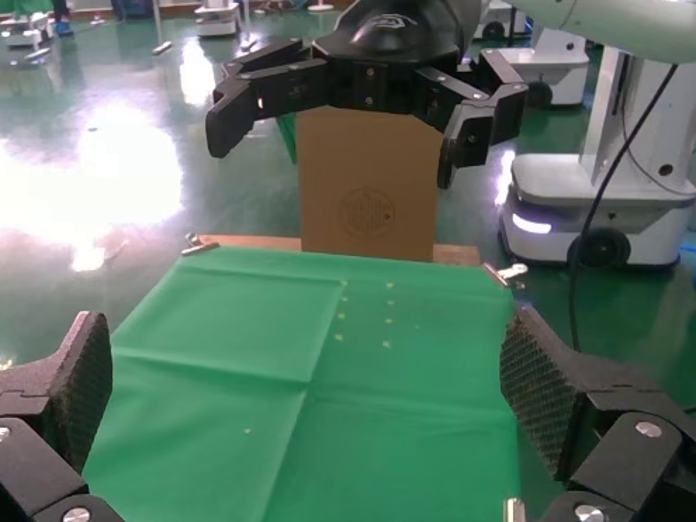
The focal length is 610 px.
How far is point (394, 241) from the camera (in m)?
1.842
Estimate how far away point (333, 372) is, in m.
0.854
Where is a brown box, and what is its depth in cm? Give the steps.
Pixel: (366, 149)
Endpoints: (299, 178), (438, 188)
Apparent size = √((438 - 299)² + (188 - 178)²) = 139 px
Real size ≈ 39.6 cm
Distance from the camera = focal length × real size / apparent size = 610 × 39.6 / 139 = 173.8 cm
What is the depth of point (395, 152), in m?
1.689
